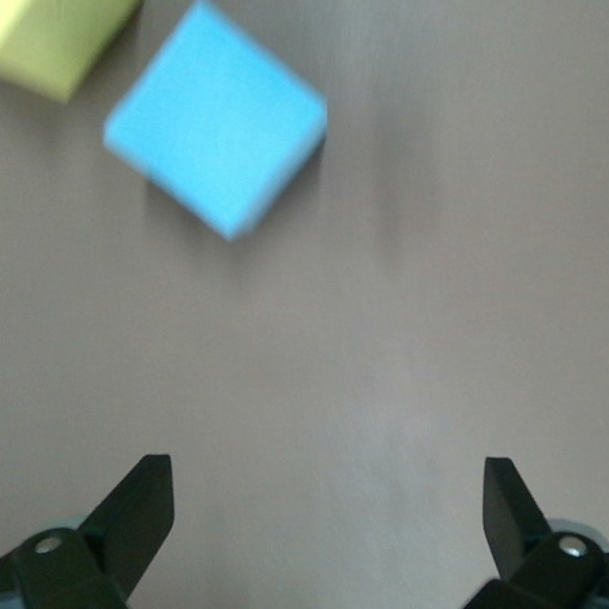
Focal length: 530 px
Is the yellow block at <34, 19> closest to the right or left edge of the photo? left
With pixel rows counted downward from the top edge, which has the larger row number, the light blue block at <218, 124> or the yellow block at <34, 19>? the light blue block
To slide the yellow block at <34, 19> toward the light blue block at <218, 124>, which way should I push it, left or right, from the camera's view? right
